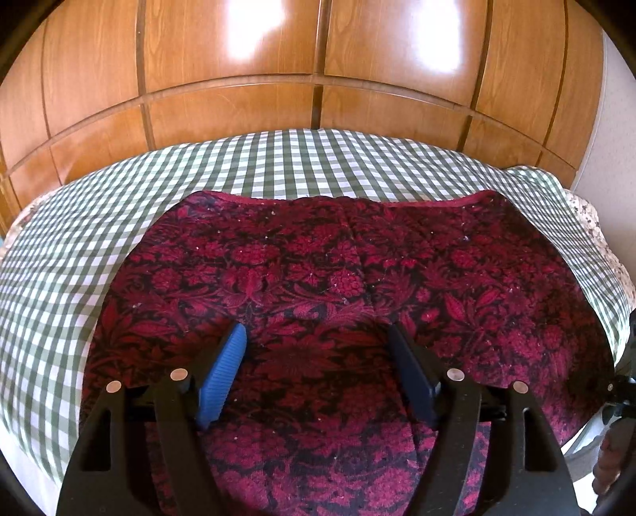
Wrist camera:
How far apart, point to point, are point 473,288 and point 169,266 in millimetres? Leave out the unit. 230
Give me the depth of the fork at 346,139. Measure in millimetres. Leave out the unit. not in frame
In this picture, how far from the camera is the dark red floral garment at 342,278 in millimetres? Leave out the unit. 159
